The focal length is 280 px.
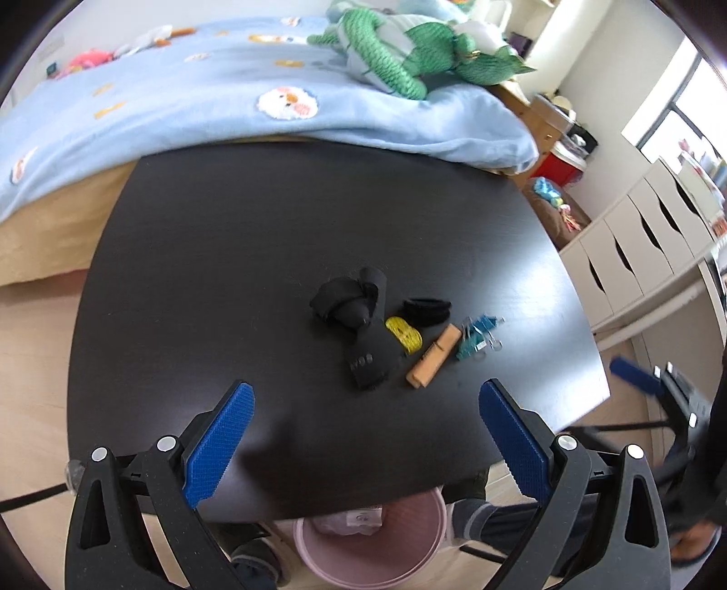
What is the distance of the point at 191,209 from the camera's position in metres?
0.23

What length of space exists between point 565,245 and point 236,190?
49.92 inches

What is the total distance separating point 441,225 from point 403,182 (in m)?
0.08

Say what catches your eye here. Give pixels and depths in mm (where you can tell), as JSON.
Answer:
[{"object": "yellow roll", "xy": [405, 335]}, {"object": "wooden clothespin", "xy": [432, 356], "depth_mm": 206}, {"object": "pink trash bin", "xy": [318, 549]}, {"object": "black hair tie", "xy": [427, 311]}, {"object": "black table", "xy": [273, 218], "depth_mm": 243}]

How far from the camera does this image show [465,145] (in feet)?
1.15

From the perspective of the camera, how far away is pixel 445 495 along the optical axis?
464 millimetres

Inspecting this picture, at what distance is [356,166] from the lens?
0.31 meters

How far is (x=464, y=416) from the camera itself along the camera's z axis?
202mm

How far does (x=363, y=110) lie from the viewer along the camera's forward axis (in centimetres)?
30.6

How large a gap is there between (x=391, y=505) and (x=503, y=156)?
0.65 m

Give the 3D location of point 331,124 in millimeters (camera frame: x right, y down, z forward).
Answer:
(-45, -237, 303)

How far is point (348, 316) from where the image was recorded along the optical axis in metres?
0.19

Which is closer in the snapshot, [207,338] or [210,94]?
[207,338]

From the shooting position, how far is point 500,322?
256 mm

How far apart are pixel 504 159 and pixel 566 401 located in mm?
361

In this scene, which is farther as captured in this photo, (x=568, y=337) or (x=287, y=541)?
(x=287, y=541)

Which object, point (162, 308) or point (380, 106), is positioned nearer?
point (162, 308)

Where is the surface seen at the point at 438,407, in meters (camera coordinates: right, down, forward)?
(0.055, 0.077, 0.201)
